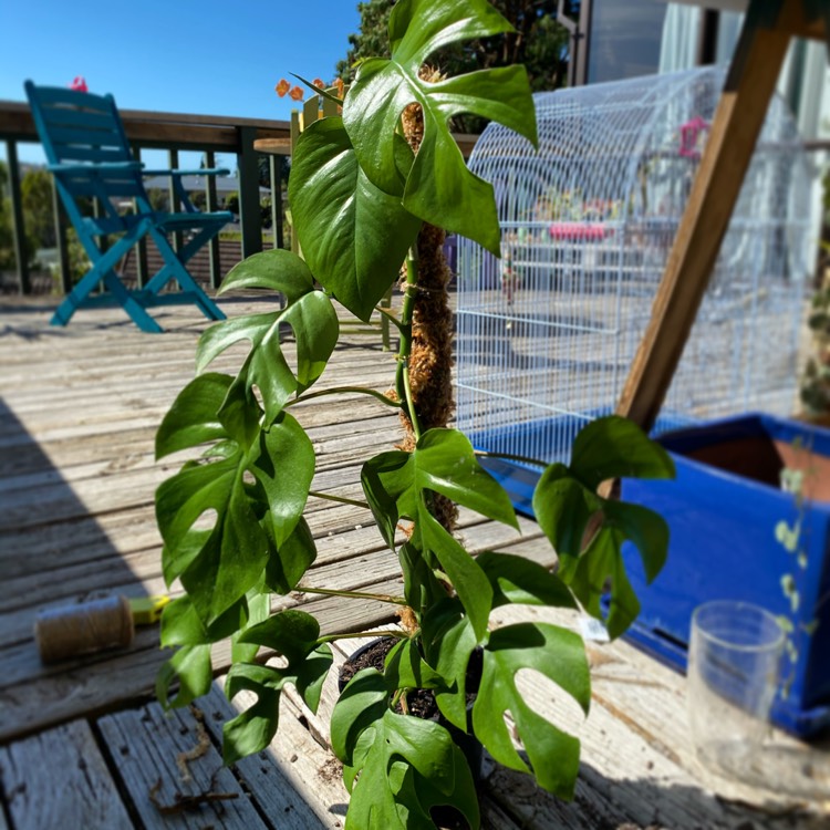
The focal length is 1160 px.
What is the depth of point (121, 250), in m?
0.932
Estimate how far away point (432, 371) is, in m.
0.927
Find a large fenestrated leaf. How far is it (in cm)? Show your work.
Pixel: (609, 516)
Edges: (604, 418), (609, 633)
Size in pixels = √((609 - 604)² + (633 - 418)²) = 215 px
Physical size ≈ 14.7 cm
Distance = focal length × physical size / size in pixels = 1160 × 14.7 / 215 = 79.3 cm
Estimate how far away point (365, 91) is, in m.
0.760
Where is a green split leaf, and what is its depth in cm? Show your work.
Pixel: (231, 508)
Edges: (196, 608), (282, 413)
Size in pixels = √((282 - 196)² + (608 - 413)²) = 213 px
Physical size ≈ 14.9 cm
Distance = focal length × physical size / size in pixels = 1160 × 14.9 / 213 = 81.1 cm
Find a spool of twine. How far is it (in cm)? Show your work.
Pixel: (83, 629)
Edges: (34, 639), (132, 616)
Size in pixels = √((132 - 34)² + (639 - 616)²) = 101 px
Physical size ≈ 10.3 cm
Distance = focal length × physical size / size in pixels = 1160 × 10.3 / 101 = 118.3 cm
